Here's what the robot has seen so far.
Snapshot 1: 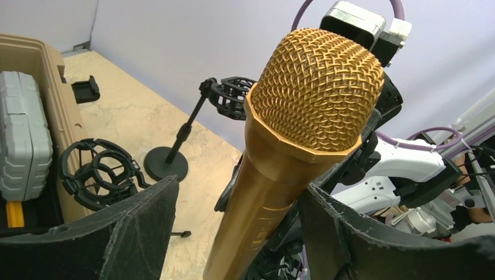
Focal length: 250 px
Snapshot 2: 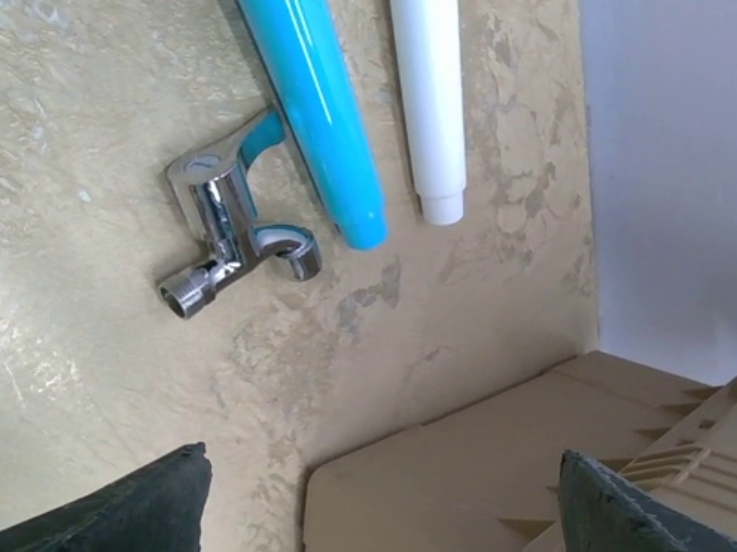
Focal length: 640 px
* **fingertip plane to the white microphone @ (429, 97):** 24.6 cm.
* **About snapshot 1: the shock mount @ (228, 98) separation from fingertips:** 29.0 cm.
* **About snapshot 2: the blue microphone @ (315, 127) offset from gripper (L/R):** Left by 3.8 cm.
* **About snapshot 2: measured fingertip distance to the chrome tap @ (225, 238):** 16.5 cm.
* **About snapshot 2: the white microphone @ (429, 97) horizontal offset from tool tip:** Right by 1.4 cm.
